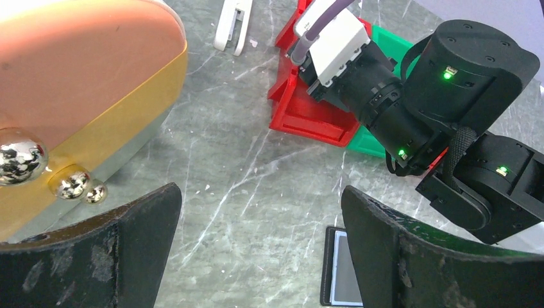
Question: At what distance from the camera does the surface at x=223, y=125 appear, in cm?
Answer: The depth is 36.7 centimetres.

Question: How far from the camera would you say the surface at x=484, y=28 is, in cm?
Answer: Somewhere near 20.4 centimetres.

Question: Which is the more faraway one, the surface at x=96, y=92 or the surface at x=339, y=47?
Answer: It's the surface at x=339, y=47.

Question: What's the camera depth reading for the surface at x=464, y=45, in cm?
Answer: Maybe 19.0 centimetres.

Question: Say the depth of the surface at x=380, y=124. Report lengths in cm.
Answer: About 26.7 centimetres from the camera.

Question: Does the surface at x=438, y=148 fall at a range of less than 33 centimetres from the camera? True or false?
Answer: True.

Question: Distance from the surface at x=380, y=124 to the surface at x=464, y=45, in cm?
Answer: Just about 9.4 centimetres.

